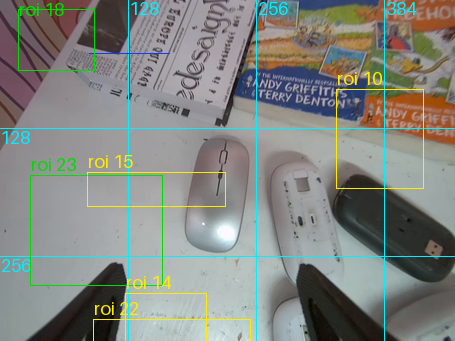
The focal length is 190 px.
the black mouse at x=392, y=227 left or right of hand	Right.
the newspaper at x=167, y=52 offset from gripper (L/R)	53 mm to the left.
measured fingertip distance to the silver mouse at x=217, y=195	98 mm.
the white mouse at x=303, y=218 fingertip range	121 mm.
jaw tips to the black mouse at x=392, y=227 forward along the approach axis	72 mm.
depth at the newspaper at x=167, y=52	206 mm.
